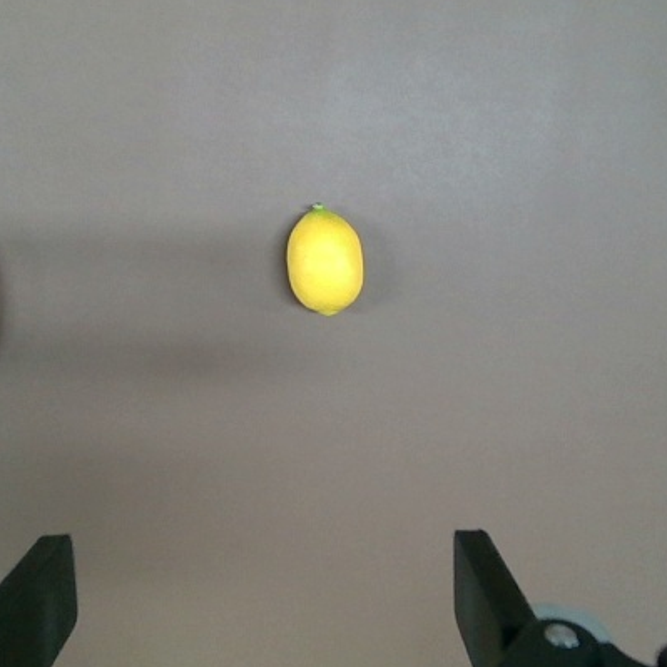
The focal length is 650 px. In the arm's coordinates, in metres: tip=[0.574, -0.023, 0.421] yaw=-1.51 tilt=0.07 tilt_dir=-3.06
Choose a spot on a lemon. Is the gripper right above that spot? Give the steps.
Lemon: pixel (326, 261)
Going straight down, the gripper lands at: (290, 287)
Gap right in the image ≈ 0.030 m
Gap up in the image ≈ 0.029 m
Image right, in the arm's axes = (cos(yaw), sin(yaw)) = (cos(-1.51), sin(-1.51)) = (0.061, -0.998)
Image up, in the arm's axes = (-sin(yaw), cos(yaw)) = (0.998, 0.061)
Move = gap right × image right + gap up × image up = 0.030 × (0.061, -0.998) + 0.029 × (0.998, 0.061) = (0.031, -0.028) m
Target = tip + move = (0.574, -0.023) + (0.031, -0.028) = (0.605, -0.051) m
Length of the move = √(0.031² + (-0.028)²) = 0.042 m
Lined up (within 0.02 m)? 0.042 ≥ 0.02, so no
